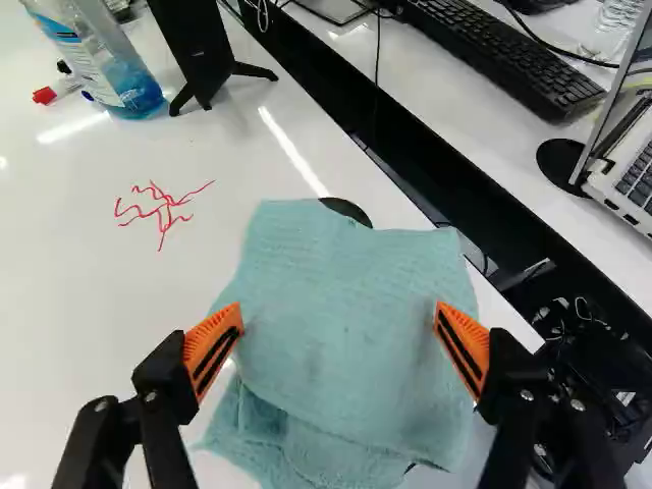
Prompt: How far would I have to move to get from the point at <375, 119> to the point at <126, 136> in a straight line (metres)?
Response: Around 0.332 m.

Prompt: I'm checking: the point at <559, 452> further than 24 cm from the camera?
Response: No.

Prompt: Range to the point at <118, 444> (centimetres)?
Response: Around 10.2 cm.

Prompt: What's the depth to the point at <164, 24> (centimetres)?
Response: Around 19.7 cm.

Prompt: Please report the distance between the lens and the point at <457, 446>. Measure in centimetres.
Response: Around 14.0 cm.

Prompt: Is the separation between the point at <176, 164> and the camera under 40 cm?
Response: Yes.

